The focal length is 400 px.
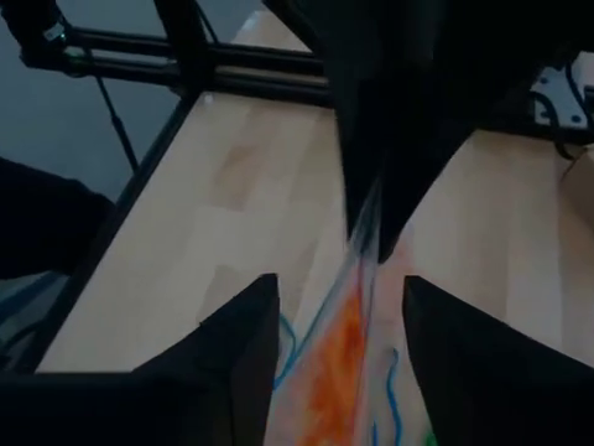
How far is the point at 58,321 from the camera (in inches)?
14.43

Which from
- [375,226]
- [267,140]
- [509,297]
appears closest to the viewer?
[375,226]

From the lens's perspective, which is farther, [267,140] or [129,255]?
[267,140]

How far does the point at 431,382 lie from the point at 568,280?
0.335m

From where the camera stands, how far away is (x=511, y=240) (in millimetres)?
372

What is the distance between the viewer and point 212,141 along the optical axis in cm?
47.5

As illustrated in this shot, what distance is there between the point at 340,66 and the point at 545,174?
40.6 centimetres

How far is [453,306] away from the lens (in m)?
0.082

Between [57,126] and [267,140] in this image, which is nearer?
[267,140]

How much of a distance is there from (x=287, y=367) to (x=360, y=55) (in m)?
0.289

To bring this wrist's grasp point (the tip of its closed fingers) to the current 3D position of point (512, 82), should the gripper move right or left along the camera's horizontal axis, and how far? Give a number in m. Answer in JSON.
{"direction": "right", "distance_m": 0.027}

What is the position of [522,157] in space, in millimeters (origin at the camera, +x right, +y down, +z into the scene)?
(239, -69, 423)

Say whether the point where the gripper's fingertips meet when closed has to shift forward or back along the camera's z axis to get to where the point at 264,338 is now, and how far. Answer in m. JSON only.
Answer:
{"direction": "back", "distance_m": 0.021}

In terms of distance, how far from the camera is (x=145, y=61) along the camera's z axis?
0.552 meters

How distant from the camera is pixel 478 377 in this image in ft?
0.215

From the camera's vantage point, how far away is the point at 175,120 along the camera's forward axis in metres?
0.500

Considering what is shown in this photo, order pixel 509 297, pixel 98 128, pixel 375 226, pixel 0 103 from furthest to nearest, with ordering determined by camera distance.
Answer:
pixel 0 103 → pixel 98 128 → pixel 509 297 → pixel 375 226

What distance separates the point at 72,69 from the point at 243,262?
0.423 metres

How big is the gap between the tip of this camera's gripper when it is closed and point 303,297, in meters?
0.255

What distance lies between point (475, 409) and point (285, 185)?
0.373 m

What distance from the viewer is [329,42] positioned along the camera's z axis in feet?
0.274

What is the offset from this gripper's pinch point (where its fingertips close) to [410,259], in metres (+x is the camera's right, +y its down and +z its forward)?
(0.094, 0.015, 0.262)

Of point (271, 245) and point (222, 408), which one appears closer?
point (222, 408)

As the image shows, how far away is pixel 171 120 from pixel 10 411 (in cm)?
50.2

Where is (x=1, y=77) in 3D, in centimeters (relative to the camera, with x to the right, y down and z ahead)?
(-138.5, -68.2, 187.2)

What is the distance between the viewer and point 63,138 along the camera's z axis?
5.263 feet

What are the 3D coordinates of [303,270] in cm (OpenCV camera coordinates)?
(0.6, 4.4, 37.4)
